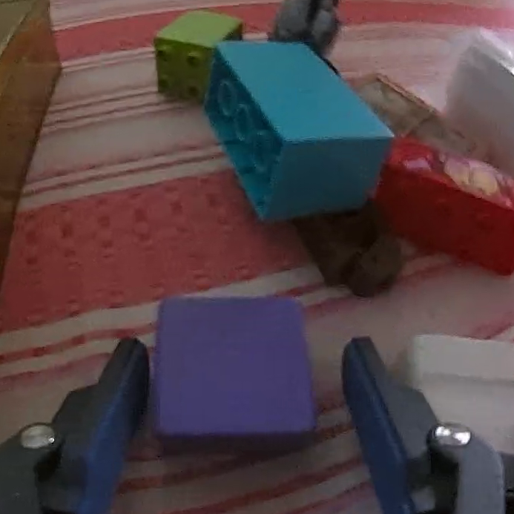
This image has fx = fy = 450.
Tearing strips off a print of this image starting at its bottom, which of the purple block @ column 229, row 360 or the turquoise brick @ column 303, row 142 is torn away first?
The purple block
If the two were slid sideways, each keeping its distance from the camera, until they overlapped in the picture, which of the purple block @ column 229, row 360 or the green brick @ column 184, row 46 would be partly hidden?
The green brick
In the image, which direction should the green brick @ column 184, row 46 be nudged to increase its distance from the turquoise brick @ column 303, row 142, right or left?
Left
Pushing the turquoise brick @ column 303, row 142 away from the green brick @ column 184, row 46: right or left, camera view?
Right
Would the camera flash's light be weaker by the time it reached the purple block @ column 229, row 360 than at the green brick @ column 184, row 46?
No
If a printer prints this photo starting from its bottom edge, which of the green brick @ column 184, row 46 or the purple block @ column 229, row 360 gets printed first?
The purple block
